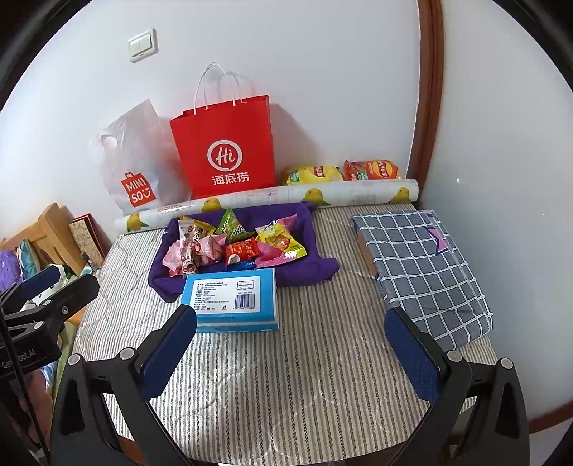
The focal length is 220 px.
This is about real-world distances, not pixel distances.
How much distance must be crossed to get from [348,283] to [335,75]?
0.523 metres

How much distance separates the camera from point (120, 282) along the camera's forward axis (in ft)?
1.363

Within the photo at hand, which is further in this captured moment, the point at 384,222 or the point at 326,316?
the point at 384,222

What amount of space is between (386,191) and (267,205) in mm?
308

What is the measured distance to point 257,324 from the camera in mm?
318

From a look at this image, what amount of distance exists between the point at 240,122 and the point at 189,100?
0.643 ft

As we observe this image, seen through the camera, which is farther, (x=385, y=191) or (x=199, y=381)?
(x=385, y=191)

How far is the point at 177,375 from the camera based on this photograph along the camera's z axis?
0.279m

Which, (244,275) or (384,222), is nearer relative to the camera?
(244,275)

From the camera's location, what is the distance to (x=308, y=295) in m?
0.387

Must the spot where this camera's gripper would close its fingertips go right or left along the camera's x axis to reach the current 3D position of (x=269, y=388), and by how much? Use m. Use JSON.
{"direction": "left", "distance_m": 0.032}

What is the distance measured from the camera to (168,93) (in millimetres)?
418

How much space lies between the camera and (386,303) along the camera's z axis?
35.4cm

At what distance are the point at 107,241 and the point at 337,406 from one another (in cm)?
103.9

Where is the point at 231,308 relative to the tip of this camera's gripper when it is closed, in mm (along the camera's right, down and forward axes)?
(-89, 59, 179)

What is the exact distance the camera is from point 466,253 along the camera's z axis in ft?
1.610

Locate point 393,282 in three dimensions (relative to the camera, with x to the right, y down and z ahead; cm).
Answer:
(17.6, 6.6, 34.7)

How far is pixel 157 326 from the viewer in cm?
34.3

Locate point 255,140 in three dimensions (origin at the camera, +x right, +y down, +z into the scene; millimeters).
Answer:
(-80, -233, 456)

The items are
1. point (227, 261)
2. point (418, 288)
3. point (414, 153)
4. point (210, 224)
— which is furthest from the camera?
point (414, 153)

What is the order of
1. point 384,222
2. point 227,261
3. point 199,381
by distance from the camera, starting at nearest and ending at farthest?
point 199,381 < point 227,261 < point 384,222

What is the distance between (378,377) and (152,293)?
1.499ft

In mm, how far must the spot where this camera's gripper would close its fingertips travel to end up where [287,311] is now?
250

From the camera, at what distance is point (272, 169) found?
51.8 centimetres

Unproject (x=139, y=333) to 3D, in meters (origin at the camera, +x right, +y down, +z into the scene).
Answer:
(-0.294, 0.174, 0.328)

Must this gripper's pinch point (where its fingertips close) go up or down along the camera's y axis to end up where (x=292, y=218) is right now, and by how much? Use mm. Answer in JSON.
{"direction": "up", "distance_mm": 86}

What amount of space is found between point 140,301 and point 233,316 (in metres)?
0.252
